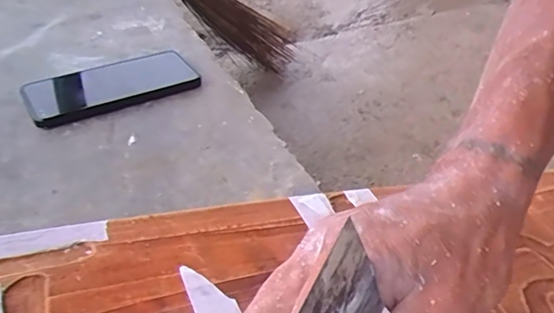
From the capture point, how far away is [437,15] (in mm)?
1974

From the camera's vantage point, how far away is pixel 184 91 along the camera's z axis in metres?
0.563

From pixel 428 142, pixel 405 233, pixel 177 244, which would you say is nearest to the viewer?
pixel 405 233

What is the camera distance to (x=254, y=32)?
53.34 inches

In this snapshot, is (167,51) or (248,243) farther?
(167,51)

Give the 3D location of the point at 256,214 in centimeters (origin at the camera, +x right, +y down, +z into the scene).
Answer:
(-1.4, 3.9, 35.3)

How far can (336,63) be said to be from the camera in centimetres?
161.1

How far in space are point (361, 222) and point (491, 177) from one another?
0.064 metres

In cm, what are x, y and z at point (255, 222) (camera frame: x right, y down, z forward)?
(-1.4, 4.3, 34.4)

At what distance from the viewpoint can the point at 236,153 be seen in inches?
19.23

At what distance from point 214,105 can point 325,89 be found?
0.961 meters

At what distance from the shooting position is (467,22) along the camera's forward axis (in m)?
1.900

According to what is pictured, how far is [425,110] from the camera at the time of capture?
1.400m

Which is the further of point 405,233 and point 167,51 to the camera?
point 167,51

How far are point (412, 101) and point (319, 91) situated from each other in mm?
254

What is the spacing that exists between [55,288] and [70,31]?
491 millimetres

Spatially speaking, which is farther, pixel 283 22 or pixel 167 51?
pixel 283 22

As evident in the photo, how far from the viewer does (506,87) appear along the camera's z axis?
0.798ft

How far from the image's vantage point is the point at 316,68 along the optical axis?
1.572 metres

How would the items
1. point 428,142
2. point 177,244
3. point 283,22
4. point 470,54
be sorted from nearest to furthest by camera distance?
1. point 177,244
2. point 428,142
3. point 470,54
4. point 283,22

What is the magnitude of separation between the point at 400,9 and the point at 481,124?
1.973 m

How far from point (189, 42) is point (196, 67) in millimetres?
70

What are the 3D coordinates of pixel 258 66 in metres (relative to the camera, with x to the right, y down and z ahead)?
(-0.055, -0.267, 1.550)
